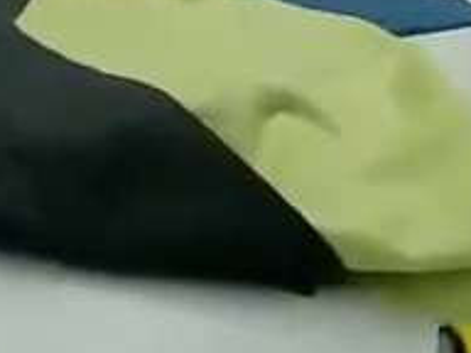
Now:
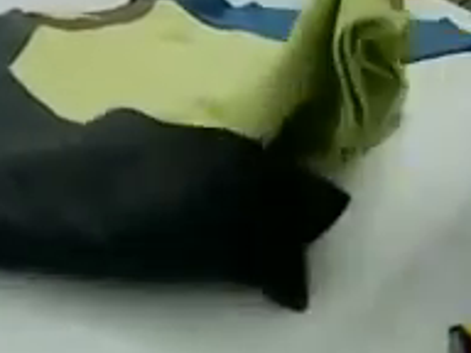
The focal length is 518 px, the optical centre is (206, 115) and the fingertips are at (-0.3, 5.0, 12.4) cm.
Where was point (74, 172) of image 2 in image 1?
[78, 137]
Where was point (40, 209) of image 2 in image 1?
[41, 177]
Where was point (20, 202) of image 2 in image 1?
[20, 169]
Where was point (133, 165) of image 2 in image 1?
[140, 131]
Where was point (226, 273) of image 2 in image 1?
[233, 254]
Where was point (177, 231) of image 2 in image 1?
[184, 209]
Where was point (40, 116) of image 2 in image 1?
[45, 72]
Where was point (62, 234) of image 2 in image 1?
[63, 205]
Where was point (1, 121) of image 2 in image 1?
[3, 78]
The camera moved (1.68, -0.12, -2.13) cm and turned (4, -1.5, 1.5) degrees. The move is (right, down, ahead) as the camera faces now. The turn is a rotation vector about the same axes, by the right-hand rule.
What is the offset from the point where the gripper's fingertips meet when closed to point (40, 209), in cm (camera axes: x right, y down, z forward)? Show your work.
Same point in image 1: (41, 177)
Lens distortion: too large to triangulate
Depth ~ 19.4 cm
Right of the camera ~ -6.5 cm
Down from the camera ~ 3.7 cm
Offset = (right, down, depth) - fingertips = (-6.5, 3.7, 19.4) - (-0.3, 5.0, 12.4) = (-6.2, -1.3, 7.0) cm
If I closed now, would that point be between the fingertips? no
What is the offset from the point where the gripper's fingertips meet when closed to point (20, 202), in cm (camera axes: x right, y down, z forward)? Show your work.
Same point in image 1: (20, 169)
Lens distortion: too large to triangulate
Depth ~ 19.5 cm
Right of the camera ~ -7.4 cm
Down from the camera ~ 3.5 cm
Offset = (right, down, depth) - fingertips = (-7.4, 3.5, 19.5) - (-0.3, 5.0, 12.4) = (-7.1, -1.5, 7.1) cm
If I closed now, would that point be between the fingertips? no
